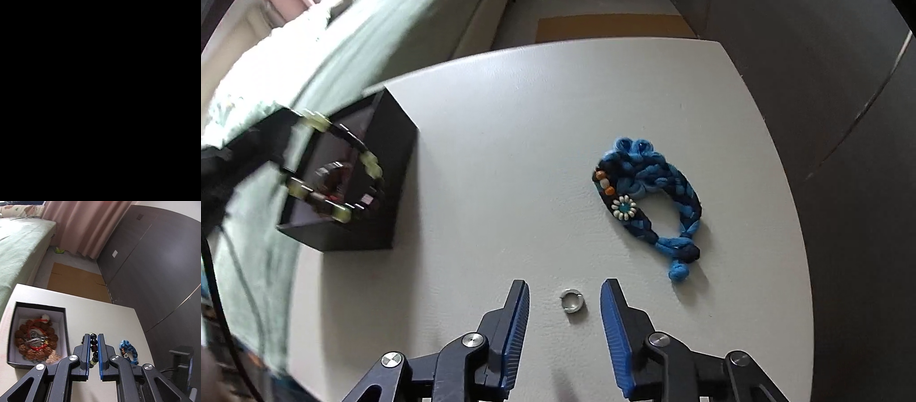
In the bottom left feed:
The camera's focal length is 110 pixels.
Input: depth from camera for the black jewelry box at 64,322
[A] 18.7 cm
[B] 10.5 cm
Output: A
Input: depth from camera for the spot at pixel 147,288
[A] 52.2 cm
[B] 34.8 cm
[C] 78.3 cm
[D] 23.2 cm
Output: C
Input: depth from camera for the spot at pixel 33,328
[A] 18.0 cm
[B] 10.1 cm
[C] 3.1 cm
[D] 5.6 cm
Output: A
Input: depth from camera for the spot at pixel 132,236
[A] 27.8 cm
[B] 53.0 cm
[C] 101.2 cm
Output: C
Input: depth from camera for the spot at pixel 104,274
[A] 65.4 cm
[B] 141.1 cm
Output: B
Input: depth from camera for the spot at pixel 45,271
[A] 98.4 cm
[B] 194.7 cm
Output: A
